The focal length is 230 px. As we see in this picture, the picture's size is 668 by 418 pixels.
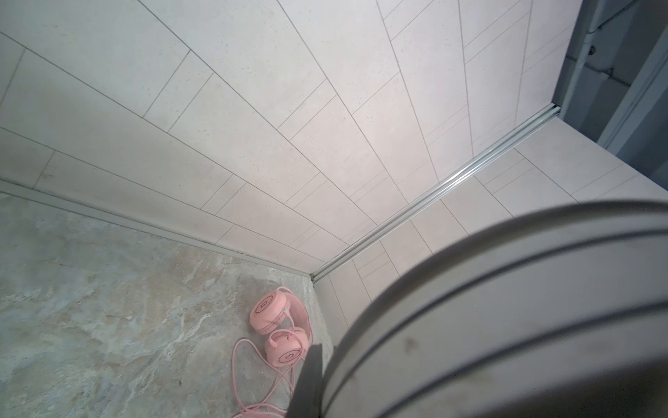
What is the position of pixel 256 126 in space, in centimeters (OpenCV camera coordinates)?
(-12.8, -17.1, 45.0)

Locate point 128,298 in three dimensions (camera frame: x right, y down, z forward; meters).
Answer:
(-0.328, 0.120, 0.394)

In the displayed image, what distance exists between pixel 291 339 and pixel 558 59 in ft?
2.90

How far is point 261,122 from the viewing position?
17.59 inches

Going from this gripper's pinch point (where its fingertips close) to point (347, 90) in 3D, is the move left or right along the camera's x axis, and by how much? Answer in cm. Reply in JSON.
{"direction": "right", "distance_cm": 4.9}

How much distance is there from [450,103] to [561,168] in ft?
1.27

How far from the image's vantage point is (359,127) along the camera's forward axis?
52.8cm

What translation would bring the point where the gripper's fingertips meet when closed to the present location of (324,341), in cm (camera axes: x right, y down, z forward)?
(0.6, 31.7, 67.9)

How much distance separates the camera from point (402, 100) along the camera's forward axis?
511 millimetres

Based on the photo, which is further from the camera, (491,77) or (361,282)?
(361,282)

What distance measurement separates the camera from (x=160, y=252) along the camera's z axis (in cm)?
48.5

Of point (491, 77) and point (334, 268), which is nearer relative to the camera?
point (491, 77)

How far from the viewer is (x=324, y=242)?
2.778 feet

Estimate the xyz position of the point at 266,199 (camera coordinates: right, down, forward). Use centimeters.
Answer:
(-14.5, -5.5, 59.6)

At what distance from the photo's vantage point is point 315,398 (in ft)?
0.23

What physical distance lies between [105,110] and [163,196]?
0.17 meters

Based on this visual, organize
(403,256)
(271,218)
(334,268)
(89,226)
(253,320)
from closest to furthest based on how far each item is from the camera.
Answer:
(89,226) < (253,320) < (271,218) < (403,256) < (334,268)

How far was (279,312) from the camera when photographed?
53.5 centimetres

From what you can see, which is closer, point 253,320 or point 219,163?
point 219,163

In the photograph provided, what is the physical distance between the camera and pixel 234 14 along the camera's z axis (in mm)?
322

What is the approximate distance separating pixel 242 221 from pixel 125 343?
1.087ft

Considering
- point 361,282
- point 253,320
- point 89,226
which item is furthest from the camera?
point 361,282

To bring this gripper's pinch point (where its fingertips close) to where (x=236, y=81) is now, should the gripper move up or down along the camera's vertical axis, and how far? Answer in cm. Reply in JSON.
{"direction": "up", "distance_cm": 26.6}

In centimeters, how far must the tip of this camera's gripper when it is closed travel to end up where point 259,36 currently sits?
41.2

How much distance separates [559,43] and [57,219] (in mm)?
1045

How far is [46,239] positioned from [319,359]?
49.6 centimetres

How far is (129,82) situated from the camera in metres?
0.34
